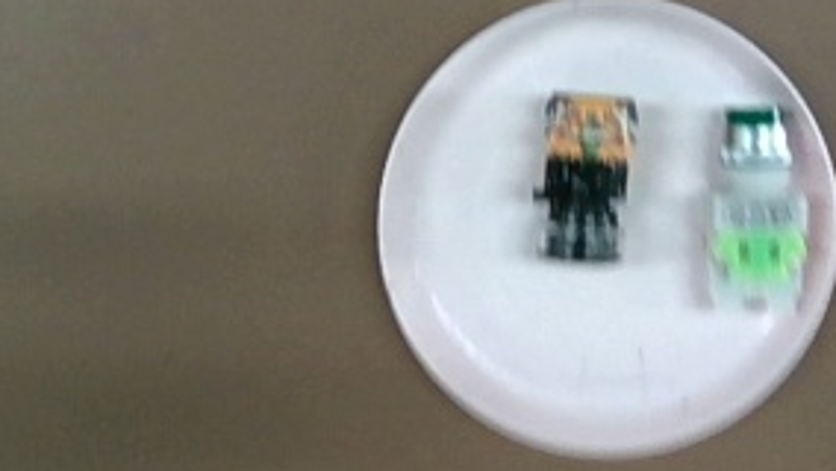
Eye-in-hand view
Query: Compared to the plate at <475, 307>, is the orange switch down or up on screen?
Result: up
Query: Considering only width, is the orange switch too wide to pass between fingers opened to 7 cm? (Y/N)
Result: N
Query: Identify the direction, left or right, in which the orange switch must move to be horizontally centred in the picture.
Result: left
